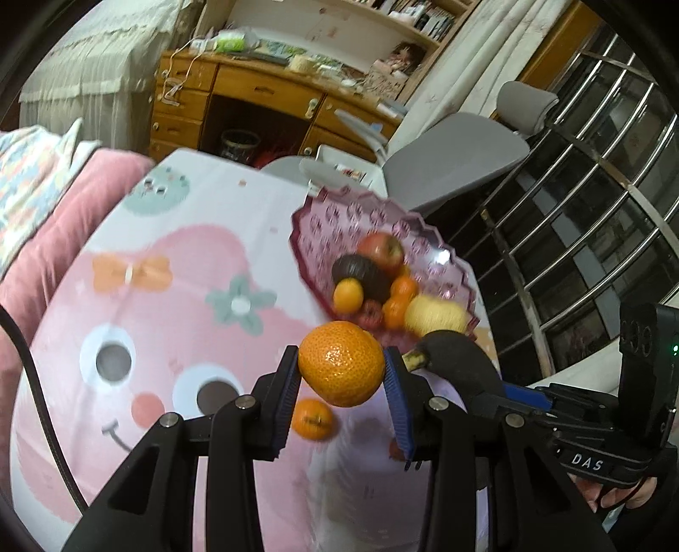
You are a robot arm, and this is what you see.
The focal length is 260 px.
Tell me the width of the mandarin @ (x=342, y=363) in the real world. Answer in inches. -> 1.5 in
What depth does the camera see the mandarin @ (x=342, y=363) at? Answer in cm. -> 9.9 cm
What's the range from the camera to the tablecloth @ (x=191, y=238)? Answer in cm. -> 28.2 cm
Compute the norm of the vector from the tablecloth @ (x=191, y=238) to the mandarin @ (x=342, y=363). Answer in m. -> 0.274 m
